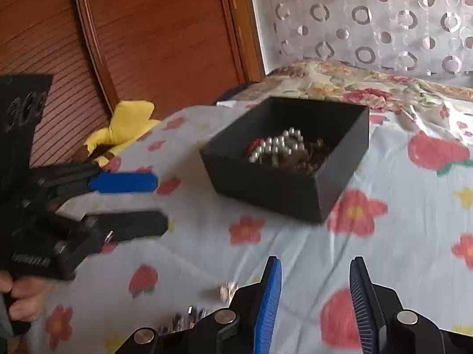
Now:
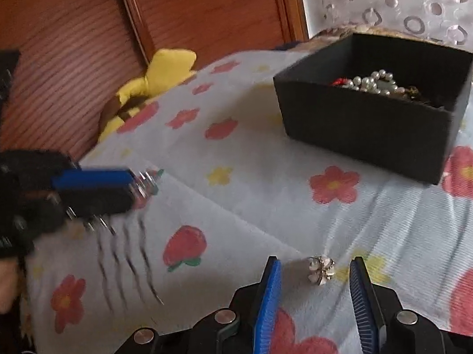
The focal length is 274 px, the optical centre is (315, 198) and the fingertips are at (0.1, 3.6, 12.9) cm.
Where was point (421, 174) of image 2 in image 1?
[309, 218]
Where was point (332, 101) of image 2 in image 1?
[239, 171]
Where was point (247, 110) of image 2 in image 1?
[189, 169]
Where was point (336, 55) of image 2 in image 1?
[257, 118]
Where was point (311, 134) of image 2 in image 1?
[230, 191]
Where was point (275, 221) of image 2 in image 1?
[203, 259]
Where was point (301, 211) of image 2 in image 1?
[222, 251]
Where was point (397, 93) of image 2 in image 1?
[296, 152]
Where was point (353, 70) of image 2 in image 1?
[269, 130]
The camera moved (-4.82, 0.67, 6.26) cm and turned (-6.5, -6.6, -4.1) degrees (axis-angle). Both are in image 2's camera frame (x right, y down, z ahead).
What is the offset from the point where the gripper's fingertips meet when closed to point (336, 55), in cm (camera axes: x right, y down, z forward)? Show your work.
Match in image 1: (257, 118)
Lens distortion: too large to triangulate
Depth by eye: about 23.1 cm
Right of the camera: about 2.0 cm
Down from the camera: about -13.4 cm
Offset = (right, down, depth) - fingertips = (2.0, -13.4, 23.1) - (0.1, 3.6, 12.9) = (1.9, -17.0, 10.2) cm
Between the fingers? no
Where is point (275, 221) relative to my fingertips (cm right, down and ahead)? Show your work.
Match in image 1: (203, 259)
Lens distortion: too large to triangulate
Depth by eye: about 17.0 cm
Right of the camera = (x - centre x) * depth / focal length = (275 - 315) * 17.0 / 274 = -2.5 cm
Down from the camera = (y - centre y) * depth / focal length = (221 - 198) * 17.0 / 274 = 1.4 cm
Offset = (right, down, depth) - fingertips = (-2.5, 1.4, 17.0) - (0.1, 3.6, 12.9) = (-2.6, -2.2, 4.1) cm
Between the fingers? no
